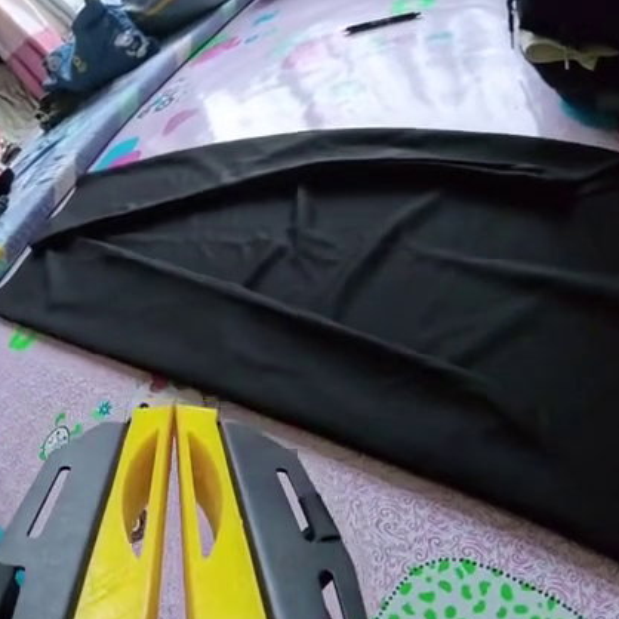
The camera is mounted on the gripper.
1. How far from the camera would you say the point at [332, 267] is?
391 mm
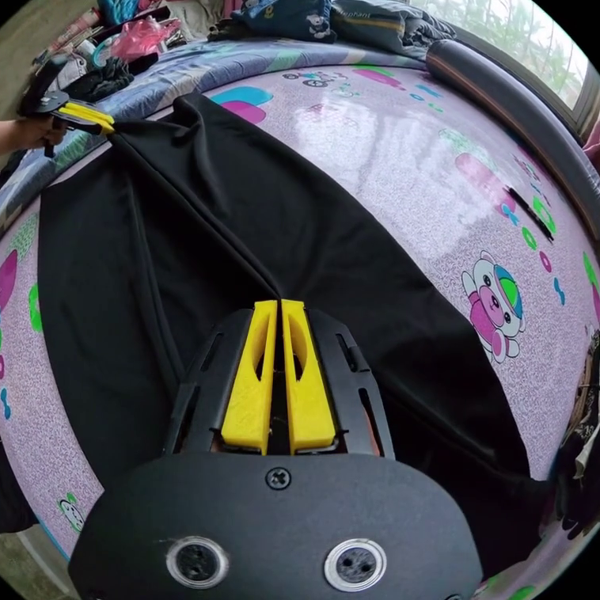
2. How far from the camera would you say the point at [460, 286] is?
214 mm
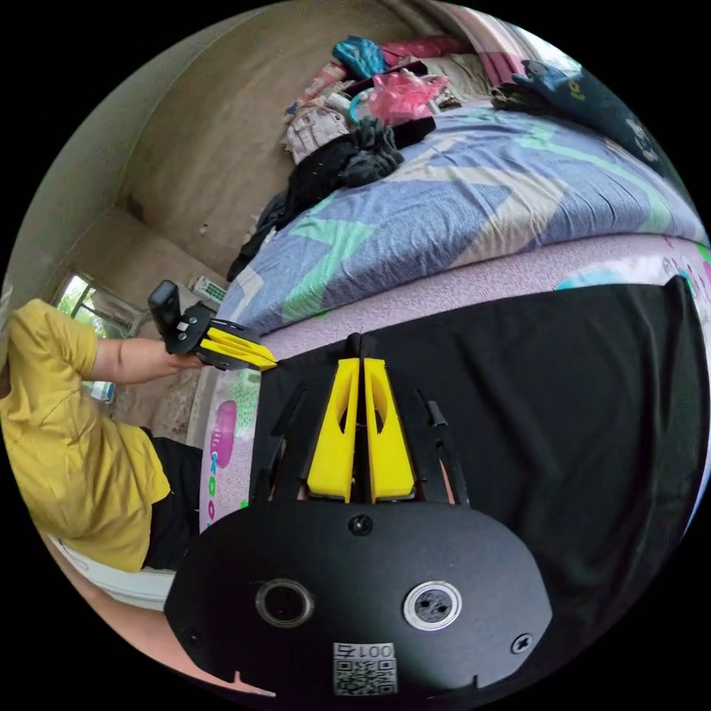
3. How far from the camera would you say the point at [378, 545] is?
39 mm
